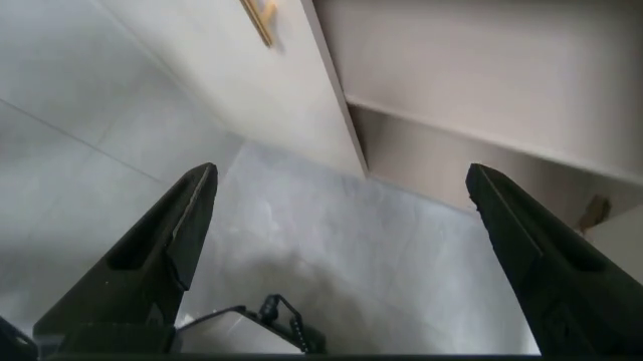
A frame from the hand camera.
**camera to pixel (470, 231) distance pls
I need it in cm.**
67.2 cm

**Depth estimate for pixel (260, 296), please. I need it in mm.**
782 mm

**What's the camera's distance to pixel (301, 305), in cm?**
74.7 cm

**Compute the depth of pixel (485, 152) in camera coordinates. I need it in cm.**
61.6 cm

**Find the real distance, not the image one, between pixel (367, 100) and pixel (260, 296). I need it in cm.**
54.1 cm

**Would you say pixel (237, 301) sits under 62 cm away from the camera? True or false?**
false

